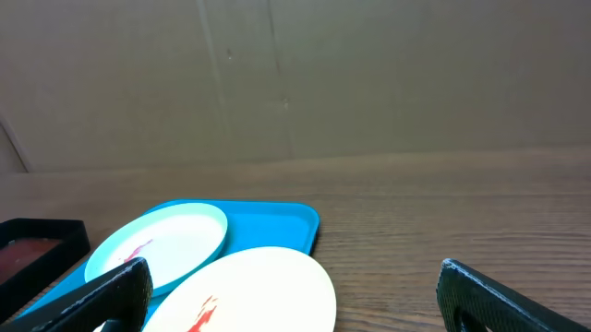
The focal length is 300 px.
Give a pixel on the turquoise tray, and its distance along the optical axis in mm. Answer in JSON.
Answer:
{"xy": [278, 221], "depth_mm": 438}

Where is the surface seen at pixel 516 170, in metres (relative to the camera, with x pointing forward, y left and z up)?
(0.470, -0.355, -0.008)

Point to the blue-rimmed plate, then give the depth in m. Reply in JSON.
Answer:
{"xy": [167, 242], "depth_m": 0.436}

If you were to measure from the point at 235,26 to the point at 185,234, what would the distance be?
39.6cm

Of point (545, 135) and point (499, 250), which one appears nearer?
point (499, 250)

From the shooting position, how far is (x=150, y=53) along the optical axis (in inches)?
25.18

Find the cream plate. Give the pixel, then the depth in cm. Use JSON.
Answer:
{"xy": [269, 286], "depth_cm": 31.7}

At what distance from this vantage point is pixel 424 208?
417 millimetres

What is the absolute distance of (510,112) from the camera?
20.48 inches

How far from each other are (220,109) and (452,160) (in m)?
0.47

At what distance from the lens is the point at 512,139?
538mm

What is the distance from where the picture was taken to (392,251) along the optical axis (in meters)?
0.35

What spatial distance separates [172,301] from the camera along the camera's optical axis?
308 mm

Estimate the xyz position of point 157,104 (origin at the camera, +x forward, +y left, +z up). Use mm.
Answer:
(687, 311, 139)

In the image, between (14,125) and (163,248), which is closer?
(163,248)

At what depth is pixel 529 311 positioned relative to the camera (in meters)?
0.06

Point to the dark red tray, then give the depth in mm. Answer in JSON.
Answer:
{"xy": [37, 243], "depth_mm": 489}

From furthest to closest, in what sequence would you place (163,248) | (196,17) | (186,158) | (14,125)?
(14,125)
(186,158)
(196,17)
(163,248)

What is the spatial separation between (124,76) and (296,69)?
40.4 cm

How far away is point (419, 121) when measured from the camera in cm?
56.5

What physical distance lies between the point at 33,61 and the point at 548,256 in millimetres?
1047
